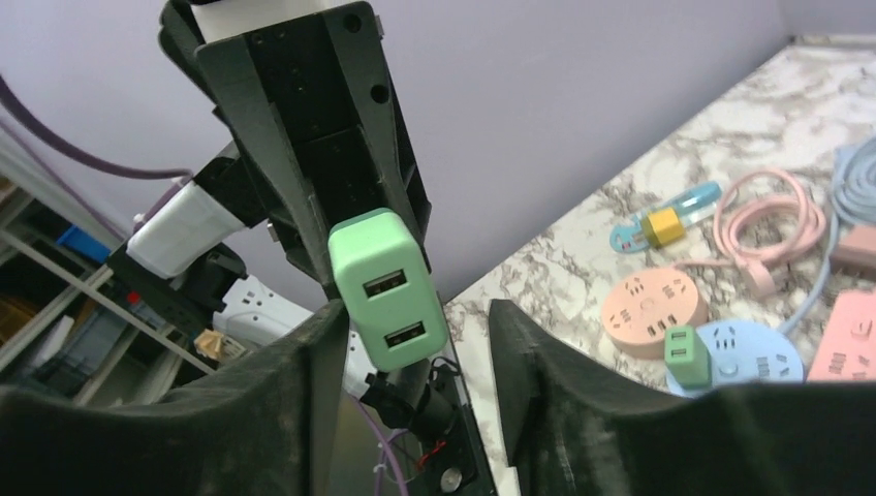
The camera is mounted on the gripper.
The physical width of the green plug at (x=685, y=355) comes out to 4.1 cm.
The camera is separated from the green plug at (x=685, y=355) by 38.4 cm.
